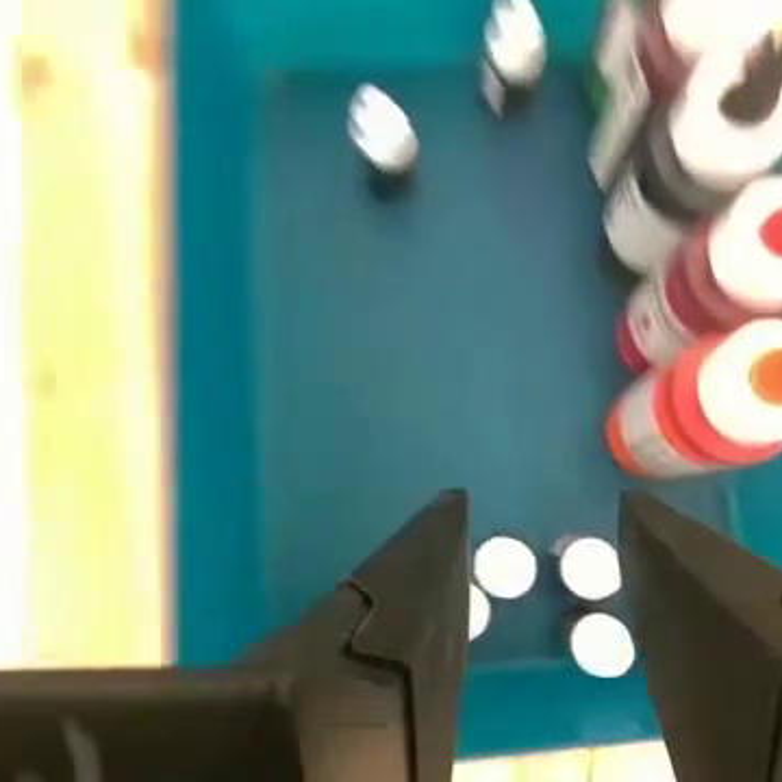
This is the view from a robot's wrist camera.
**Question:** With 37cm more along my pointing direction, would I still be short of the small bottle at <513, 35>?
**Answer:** No

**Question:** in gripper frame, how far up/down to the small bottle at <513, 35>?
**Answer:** Up 8.7cm

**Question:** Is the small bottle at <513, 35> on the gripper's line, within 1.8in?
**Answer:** No

